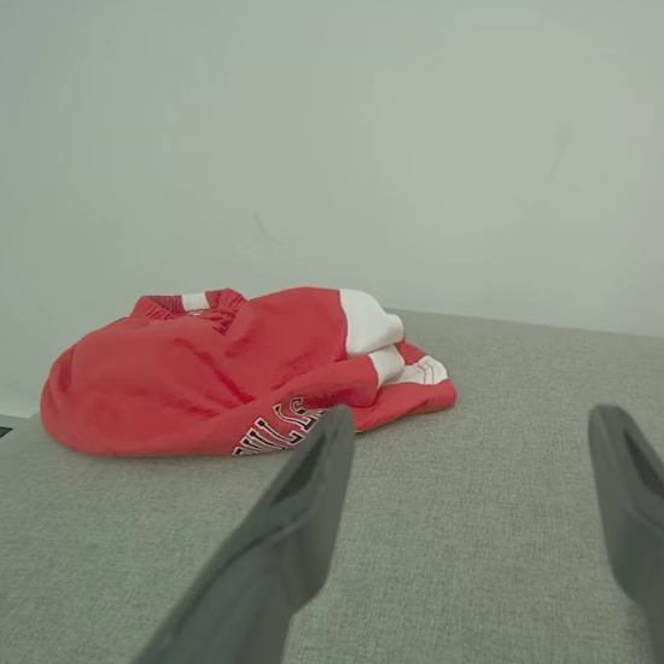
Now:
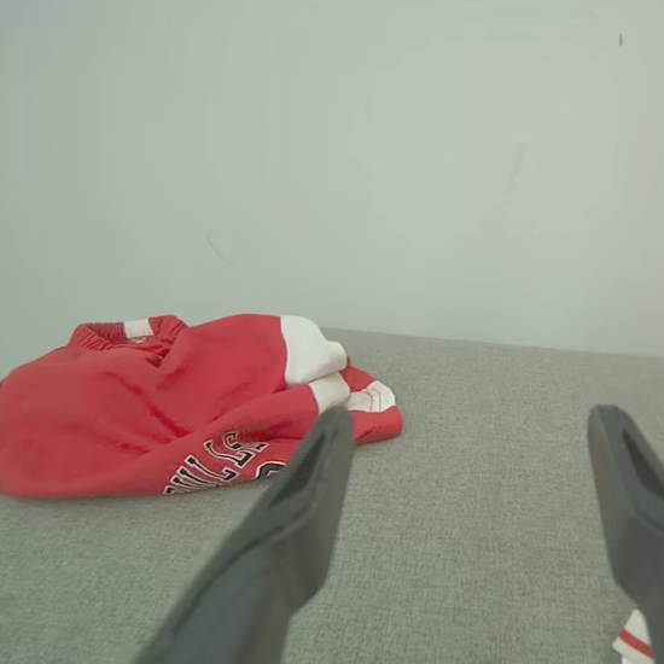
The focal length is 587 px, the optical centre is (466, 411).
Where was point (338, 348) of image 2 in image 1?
[397, 321]
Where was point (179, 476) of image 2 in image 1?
[249, 438]
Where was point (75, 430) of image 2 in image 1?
[146, 393]
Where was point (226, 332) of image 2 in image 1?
[287, 304]
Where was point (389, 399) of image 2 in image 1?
[441, 372]
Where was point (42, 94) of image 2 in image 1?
[98, 73]
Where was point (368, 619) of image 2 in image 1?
[433, 576]
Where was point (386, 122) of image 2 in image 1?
[434, 103]
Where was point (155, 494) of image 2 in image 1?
[223, 455]
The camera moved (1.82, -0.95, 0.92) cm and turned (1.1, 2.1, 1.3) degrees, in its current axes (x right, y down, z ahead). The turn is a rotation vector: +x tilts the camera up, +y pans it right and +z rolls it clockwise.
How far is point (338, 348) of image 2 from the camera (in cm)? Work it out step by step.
Match in image 1: (397, 321)
Lens distortion: small
Corrected for the turn = (397, 321) rotated by (-1.1, -2.1, -1.3) degrees = (373, 334)
Parallax in x = 373 - 338 = 35 px
Pixels from centre = 373 - 466 = -93 px
Depth = (focal length * move right - pixels from centre * move ahead) / parallax = (587 * 1.82 - (-93) * 0.92) / 35 = (1068.34 - (-85.56)) / 35 = 1153.9 / 35 = 33.0 cm
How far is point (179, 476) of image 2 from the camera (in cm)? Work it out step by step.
Match in image 1: (249, 438)
Lens distortion: small
Corrected for the turn = (249, 438) rotated by (-1.1, -2.1, -1.3) degrees = (225, 455)
Parallax in x = 225 - 179 = 46 px
Pixels from centre = 225 - 466 = -241 px
Depth = (focal length * move right - pixels from centre * move ahead) / parallax = (587 * 1.82 - (-241) * 0.92) / 46 = (1068.34 - (-221.72)) / 46 = 1290.06 / 46 = 28.0 cm
